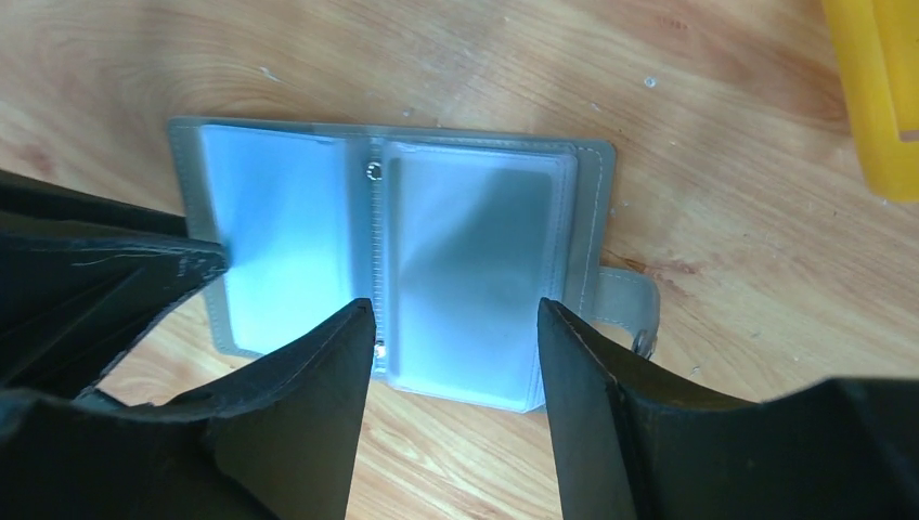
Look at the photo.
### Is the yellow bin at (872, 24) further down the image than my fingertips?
no

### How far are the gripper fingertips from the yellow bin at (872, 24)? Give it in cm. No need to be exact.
13 cm

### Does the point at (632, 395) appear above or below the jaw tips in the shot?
below

